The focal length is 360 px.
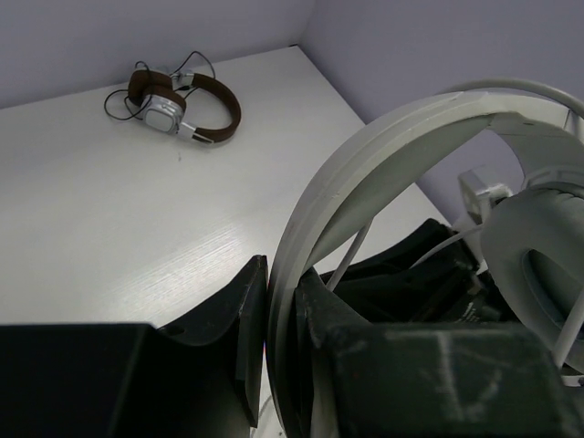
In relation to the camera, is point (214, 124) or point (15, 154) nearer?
point (15, 154)

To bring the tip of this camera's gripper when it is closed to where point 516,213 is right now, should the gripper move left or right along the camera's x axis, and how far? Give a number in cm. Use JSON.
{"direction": "right", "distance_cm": 10.6}

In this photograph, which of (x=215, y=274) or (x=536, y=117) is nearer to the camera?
(x=536, y=117)

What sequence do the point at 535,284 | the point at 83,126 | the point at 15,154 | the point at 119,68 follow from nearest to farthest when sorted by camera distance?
the point at 535,284, the point at 15,154, the point at 83,126, the point at 119,68

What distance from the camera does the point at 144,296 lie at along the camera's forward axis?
19.89 inches

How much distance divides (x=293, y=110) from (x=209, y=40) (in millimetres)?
221

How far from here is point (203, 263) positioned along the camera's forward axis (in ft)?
1.836

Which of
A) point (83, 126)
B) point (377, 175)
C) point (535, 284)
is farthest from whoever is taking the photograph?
point (83, 126)

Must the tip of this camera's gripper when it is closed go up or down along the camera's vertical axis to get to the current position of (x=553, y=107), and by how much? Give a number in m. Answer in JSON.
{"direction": "up", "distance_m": 0.059}

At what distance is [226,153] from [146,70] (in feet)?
0.626

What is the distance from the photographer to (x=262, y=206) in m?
0.647

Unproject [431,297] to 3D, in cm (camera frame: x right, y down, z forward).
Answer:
(10.9, 5.9, 28.3)

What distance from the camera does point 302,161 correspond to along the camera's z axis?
73.2 centimetres

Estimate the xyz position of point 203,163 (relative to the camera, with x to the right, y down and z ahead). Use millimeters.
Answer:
(-163, -108, 642)

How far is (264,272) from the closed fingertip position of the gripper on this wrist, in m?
0.025

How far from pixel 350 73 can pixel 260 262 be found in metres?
0.818

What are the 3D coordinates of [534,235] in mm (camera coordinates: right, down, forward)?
(104, 5, 154)

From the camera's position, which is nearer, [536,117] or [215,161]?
[536,117]

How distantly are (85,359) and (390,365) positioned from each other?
0.027m

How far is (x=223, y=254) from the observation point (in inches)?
22.76

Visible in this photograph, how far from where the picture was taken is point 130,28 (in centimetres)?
59.0

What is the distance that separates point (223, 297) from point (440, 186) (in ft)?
2.627

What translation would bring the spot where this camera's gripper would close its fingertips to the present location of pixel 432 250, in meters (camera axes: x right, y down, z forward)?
(0.121, 0.006, 0.149)

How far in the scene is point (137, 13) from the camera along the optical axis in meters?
0.574

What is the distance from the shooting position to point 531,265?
0.169m

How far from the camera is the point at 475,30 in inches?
24.61

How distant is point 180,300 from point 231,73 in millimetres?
508
